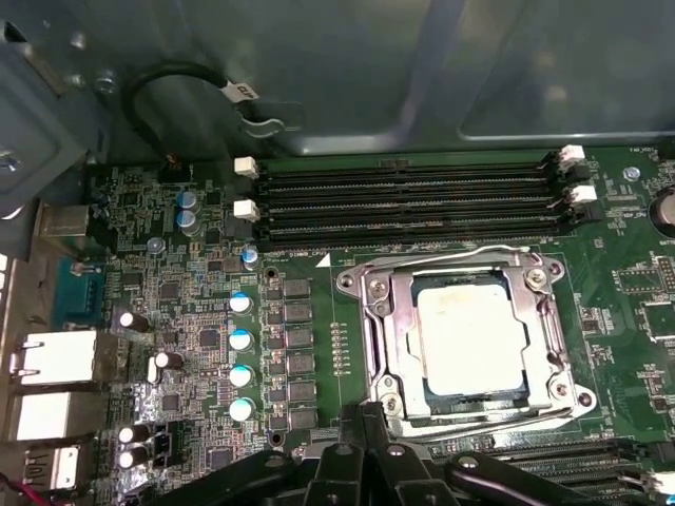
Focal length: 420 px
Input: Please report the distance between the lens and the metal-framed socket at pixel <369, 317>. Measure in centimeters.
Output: About 17.5cm from the camera.
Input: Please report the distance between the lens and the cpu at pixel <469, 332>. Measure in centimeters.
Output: About 17.1cm from the camera.
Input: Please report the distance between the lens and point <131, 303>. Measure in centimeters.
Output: About 17.6cm from the camera.
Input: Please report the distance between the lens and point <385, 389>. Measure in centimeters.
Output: About 16.7cm from the camera.
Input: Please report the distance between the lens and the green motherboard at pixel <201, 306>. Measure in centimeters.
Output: About 17.7cm from the camera.
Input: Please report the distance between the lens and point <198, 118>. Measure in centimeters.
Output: About 17.0cm from the camera.
